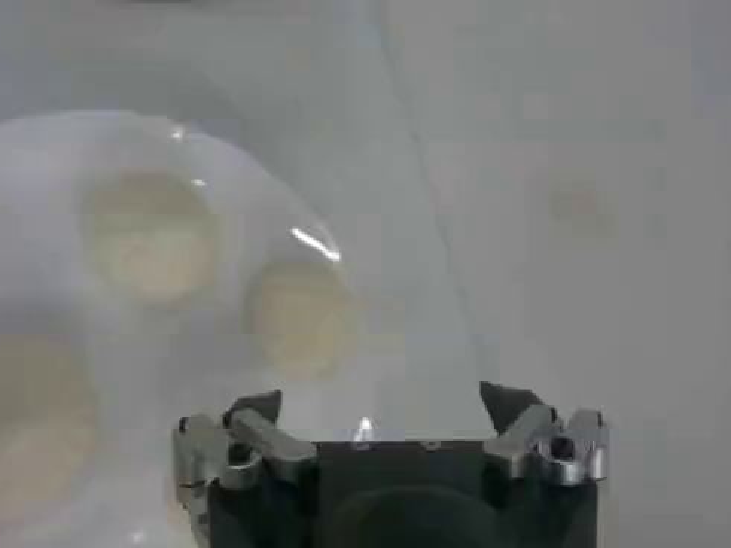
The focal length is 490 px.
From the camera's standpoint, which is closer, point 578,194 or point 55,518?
point 55,518

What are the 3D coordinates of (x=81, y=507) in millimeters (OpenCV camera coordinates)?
(-156, 127, 259)

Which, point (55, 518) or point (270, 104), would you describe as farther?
point (270, 104)

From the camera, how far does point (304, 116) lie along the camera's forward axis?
0.459 m

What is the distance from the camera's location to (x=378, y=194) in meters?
0.489

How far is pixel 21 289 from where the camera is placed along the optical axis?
267 millimetres

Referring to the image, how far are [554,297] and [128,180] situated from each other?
1.285 ft

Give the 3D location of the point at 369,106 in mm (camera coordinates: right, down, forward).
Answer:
(5, -170, 497)

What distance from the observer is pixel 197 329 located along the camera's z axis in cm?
33.6

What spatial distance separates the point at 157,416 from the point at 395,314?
245 millimetres

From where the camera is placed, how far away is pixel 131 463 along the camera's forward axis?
11.10 inches

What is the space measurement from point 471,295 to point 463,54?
25.3 cm

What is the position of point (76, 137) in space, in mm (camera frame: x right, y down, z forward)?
(-186, -87, 309)

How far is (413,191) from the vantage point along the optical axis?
508 millimetres

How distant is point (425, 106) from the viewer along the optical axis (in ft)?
1.750

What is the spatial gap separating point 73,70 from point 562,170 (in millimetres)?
409

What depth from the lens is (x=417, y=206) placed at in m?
0.509

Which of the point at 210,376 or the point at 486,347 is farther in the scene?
the point at 486,347

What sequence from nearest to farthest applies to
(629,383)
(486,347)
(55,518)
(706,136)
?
(55,518) < (706,136) < (629,383) < (486,347)

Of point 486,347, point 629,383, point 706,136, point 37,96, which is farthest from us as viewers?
point 486,347

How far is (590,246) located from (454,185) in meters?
0.154

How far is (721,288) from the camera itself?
39.5 cm

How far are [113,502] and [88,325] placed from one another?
103mm
